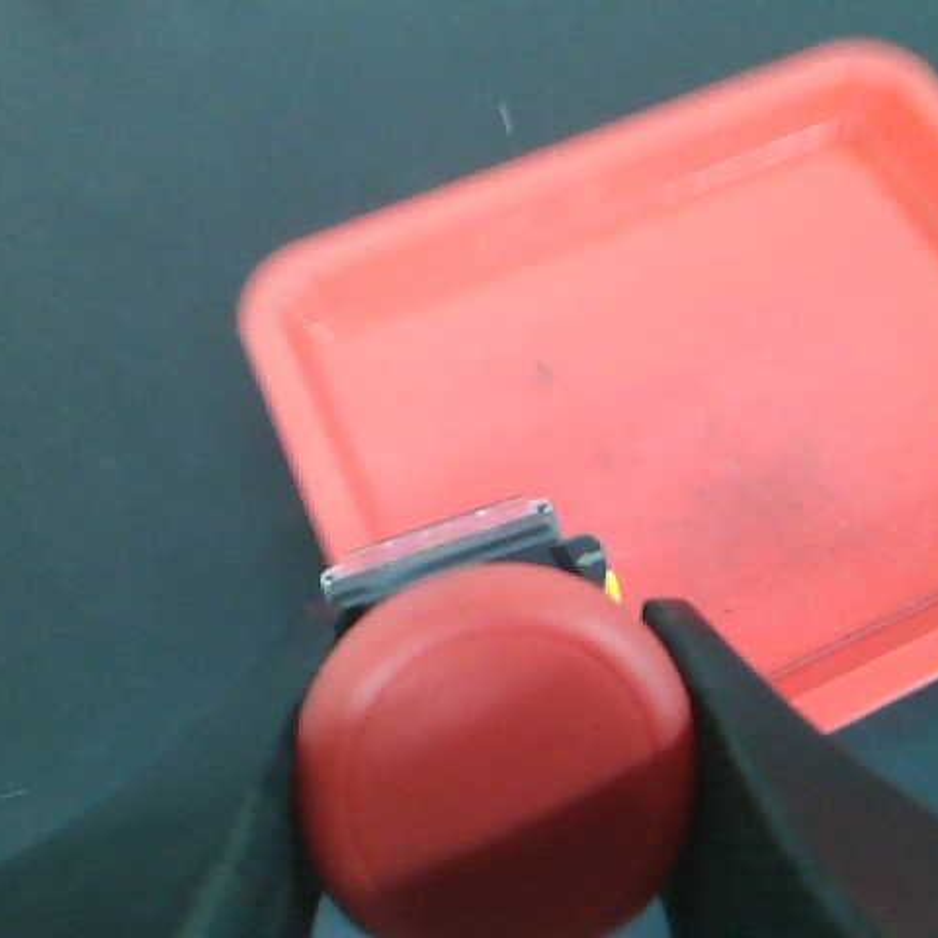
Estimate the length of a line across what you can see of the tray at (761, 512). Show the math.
Physical span ≈ 26.8 cm
Edges: (617, 124), (841, 724)
Apparent span = sqrt((841 - 617)^2 + (724 - 124)^2) = 640 px
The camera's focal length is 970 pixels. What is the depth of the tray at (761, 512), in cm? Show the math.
Depth = focal length * physical span / apparent span = 970 * 26.8 / 640 = 40.6 cm
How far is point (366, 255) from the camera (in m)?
0.416
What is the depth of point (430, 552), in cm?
14.0
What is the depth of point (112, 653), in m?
0.377
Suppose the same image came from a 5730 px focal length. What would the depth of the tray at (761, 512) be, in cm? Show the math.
Depth = focal length * physical span / apparent span = 5730 * 26.8 / 640 = 239.9 cm
